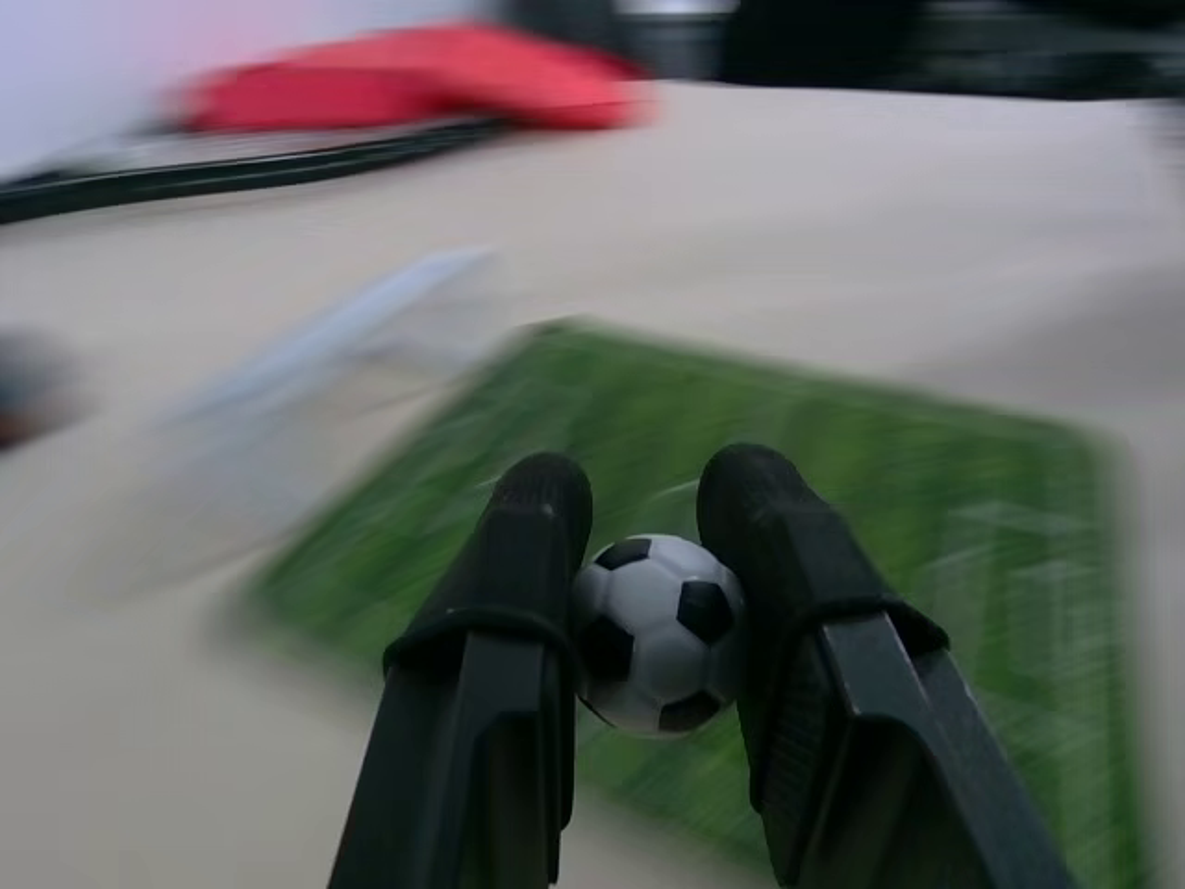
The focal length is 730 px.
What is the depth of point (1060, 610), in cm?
20.0
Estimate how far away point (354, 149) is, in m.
0.569
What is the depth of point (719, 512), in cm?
9.0
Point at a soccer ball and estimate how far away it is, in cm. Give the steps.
Pixel: (658, 630)
Endpoints: (660, 534), (660, 736)
Size in pixels = 736 - 534 = 202 px
Physical size ~ 2.1 cm
Distance = focal length * physical size / size in pixels = 730 * 2.1 / 202 = 7.6 cm
